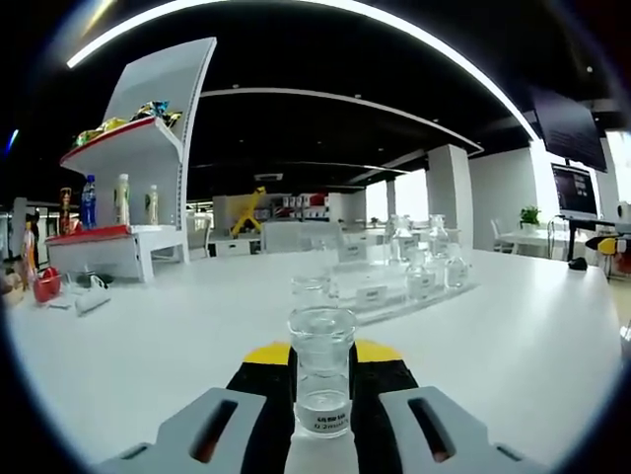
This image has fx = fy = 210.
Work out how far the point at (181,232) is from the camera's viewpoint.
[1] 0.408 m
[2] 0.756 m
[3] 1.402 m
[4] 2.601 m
2
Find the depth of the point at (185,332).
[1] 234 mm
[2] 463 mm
1
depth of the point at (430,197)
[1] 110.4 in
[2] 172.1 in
2
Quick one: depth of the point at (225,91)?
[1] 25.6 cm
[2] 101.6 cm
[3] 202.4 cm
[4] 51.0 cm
3
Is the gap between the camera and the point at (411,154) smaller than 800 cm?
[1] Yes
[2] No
1
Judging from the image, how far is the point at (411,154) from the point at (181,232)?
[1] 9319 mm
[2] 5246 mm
2
